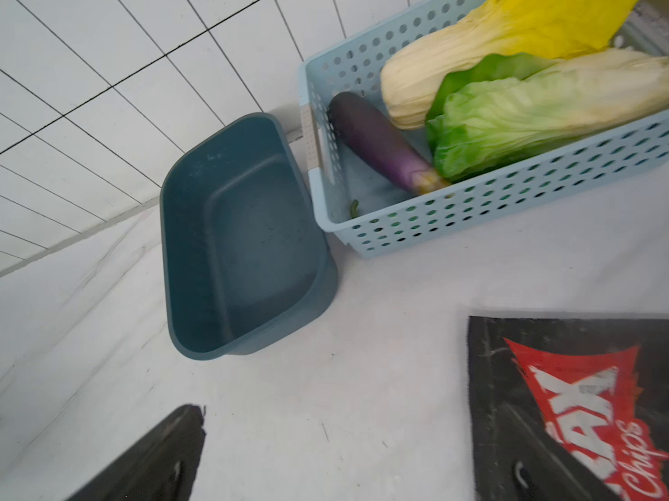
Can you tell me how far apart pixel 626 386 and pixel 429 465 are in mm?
141

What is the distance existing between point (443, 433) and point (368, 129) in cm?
26.2

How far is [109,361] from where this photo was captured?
0.39 metres

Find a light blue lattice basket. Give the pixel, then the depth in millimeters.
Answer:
[536,194], 240 millimeters

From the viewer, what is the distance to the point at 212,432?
29.8 centimetres

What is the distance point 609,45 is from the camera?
9.25 inches

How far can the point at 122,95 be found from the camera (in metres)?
0.36

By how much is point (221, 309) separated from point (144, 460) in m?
0.29

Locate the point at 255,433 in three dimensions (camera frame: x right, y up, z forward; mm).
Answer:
(-71, -156, 281)

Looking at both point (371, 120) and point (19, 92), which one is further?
point (19, 92)

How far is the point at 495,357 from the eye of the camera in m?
0.22

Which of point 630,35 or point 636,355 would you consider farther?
point 630,35

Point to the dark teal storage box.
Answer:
[241, 237]

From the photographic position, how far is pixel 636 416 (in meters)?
0.18

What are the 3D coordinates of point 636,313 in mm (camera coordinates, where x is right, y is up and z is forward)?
(220, -43, 209)

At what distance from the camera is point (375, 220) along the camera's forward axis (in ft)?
0.80

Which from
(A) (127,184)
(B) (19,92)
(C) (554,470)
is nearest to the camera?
(C) (554,470)

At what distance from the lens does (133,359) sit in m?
0.37

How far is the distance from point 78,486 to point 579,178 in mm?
550
